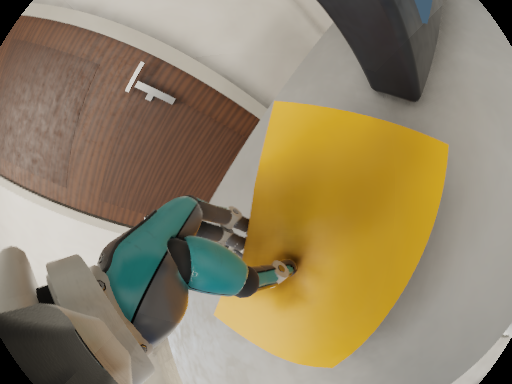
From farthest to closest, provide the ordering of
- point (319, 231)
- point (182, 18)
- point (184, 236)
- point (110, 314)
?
point (182, 18), point (319, 231), point (184, 236), point (110, 314)

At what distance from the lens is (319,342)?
7.4cm

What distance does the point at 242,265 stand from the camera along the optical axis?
64mm

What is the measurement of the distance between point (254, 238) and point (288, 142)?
55 mm

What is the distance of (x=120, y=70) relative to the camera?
18.87 inches

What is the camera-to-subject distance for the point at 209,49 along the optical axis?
656 mm

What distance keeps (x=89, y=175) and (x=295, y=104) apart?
104.0 centimetres

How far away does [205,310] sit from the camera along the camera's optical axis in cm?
24.0

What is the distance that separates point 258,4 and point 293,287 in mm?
1180

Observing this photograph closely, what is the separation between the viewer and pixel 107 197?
0.733 meters

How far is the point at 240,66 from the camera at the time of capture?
77.2cm

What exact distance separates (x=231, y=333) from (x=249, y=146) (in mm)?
283

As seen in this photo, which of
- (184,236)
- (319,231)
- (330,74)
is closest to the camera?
(184,236)

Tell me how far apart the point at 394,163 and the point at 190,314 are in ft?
1.236

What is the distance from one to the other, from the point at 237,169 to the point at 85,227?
1.249m

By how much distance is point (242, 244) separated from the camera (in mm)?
114

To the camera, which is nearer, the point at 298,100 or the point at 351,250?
the point at 351,250

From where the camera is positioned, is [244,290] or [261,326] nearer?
[244,290]

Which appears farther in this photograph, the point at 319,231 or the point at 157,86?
the point at 157,86

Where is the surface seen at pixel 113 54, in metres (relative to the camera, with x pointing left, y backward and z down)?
(0.615, -0.418, -0.594)

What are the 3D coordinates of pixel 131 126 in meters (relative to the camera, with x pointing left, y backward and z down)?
(0.575, -0.640, -0.302)

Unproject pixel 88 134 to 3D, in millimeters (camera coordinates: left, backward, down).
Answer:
(793, -540, -272)

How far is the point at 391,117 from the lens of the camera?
0.122 metres
